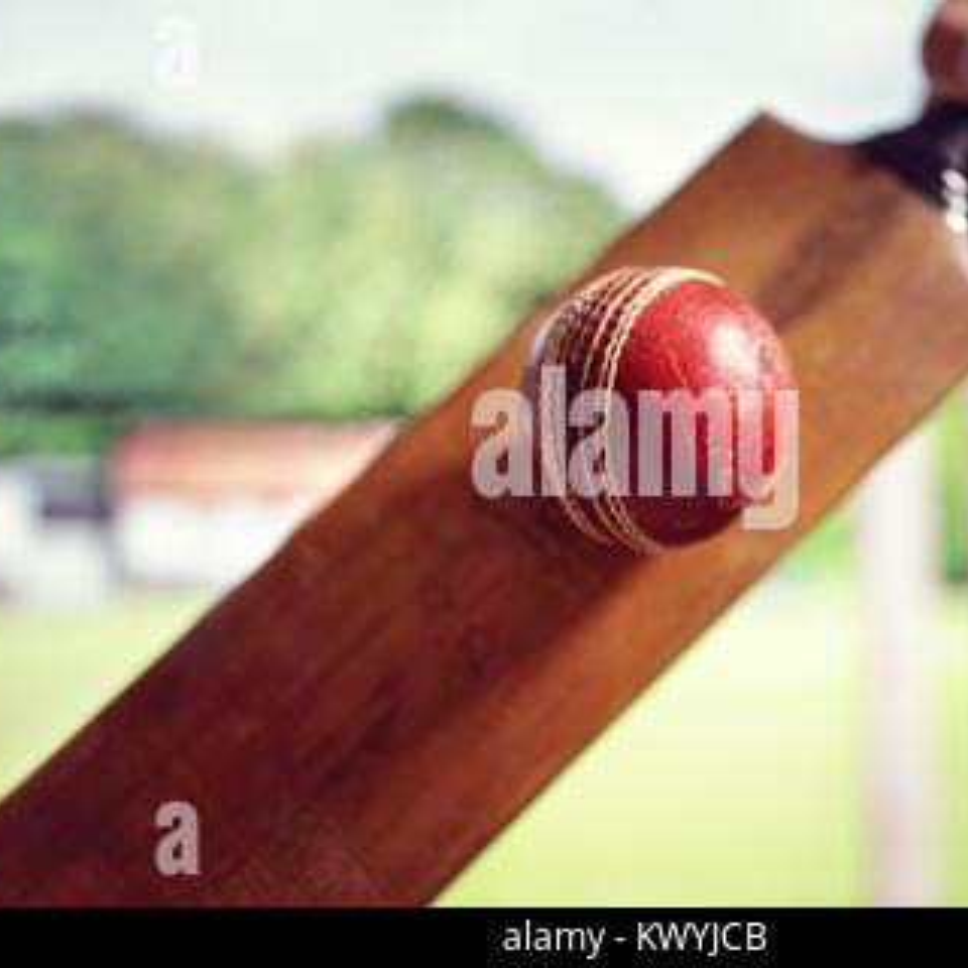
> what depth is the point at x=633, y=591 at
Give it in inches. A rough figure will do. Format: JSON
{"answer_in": 17}
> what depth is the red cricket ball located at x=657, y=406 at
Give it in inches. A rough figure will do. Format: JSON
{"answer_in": 15}
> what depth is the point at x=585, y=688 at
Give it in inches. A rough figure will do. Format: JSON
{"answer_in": 17}
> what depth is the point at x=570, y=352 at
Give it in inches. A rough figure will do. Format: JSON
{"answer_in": 16}
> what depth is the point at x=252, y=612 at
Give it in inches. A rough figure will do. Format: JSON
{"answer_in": 17}
